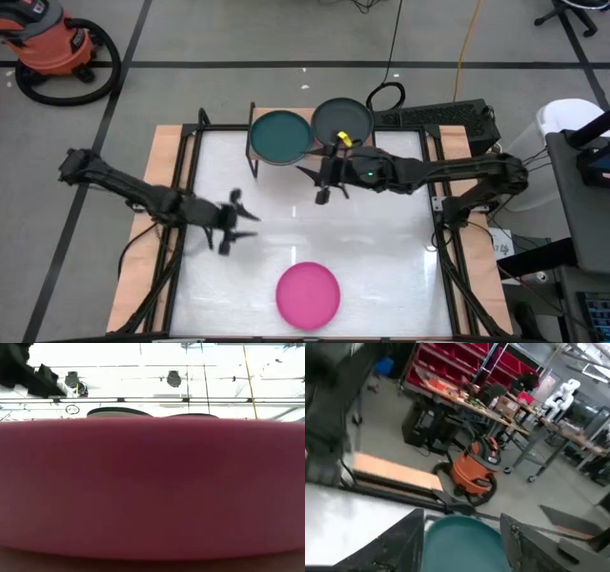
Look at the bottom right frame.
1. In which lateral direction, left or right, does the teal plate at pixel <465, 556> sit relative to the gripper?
Right.
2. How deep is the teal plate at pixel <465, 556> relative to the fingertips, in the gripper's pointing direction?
0.192 m.
